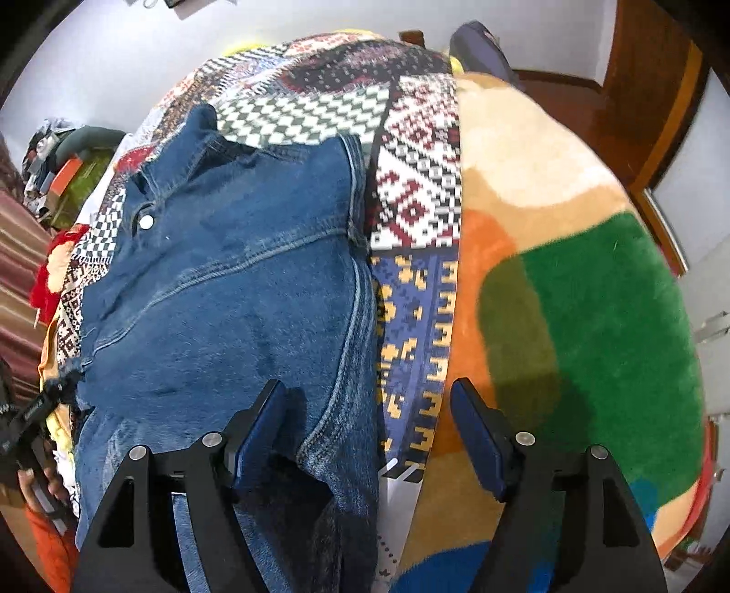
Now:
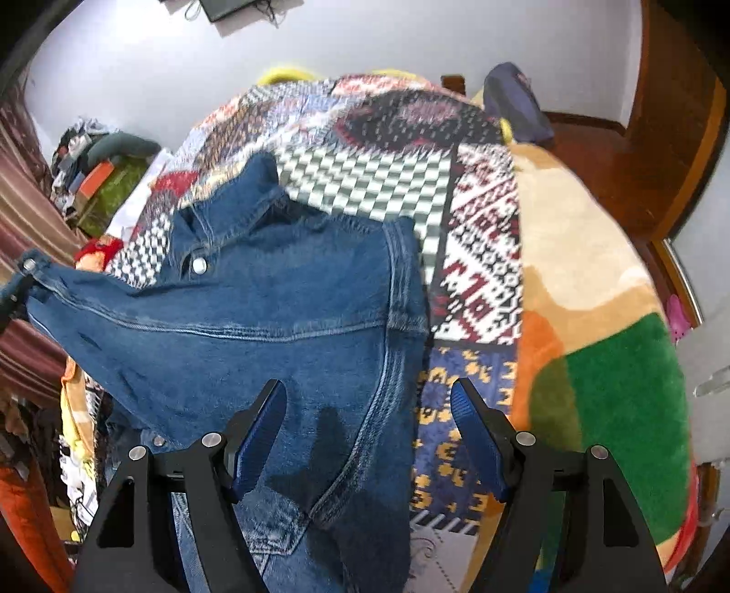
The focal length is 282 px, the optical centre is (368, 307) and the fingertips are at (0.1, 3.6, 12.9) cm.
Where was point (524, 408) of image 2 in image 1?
[472, 316]
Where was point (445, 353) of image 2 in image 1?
[376, 263]
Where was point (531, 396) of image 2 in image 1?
[481, 302]
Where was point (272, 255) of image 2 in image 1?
[209, 196]
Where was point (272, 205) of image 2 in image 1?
[207, 149]
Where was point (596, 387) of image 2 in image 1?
[566, 289]
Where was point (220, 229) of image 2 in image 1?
[164, 183]
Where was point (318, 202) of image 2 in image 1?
[255, 142]
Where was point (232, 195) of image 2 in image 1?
[174, 149]
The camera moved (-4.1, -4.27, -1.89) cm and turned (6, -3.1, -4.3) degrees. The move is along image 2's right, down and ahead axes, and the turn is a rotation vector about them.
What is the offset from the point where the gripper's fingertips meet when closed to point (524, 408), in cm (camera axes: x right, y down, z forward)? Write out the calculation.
In image 1: (472, 316)
Lens distortion: too large to triangulate
Estimated depth ≈ 15.5 cm
Right of the camera ≈ 10.2 cm
Down from the camera ≈ 6.6 cm
Offset = (right, down, depth) - fingertips = (10.2, 6.6, 15.5) - (0.1, 3.6, 12.9) = (10.1, 3.0, 2.6) cm
Between the fingers? no
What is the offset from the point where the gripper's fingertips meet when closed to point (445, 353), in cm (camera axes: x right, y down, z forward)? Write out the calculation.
In image 1: (376, 263)
Lens distortion: small
With the camera's turn undone = (376, 263) rotated by (-6, 3.1, 4.3) degrees = (393, 294)
Parallax in y = 294 - 353 = -59 px
Pixels from centre = 294 - 307 = -13 px
Depth = (focal length * move down - pixels from centre * move ahead) / parallax = (282 * (-4.27) - (-13) * (-1.89)) / (-59) = (-1204.14 - 24.57) / (-59) = -1228.71 / (-59) = 20.8 cm
Right of the camera ≈ 5.9 cm
Down from the camera ≈ 3.5 cm
Offset = (right, down, depth) - fingertips = (5.9, 3.5, 20.8) - (0.1, 3.6, 12.9) = (5.8, -0.1, 7.9) cm
Between the fingers? no
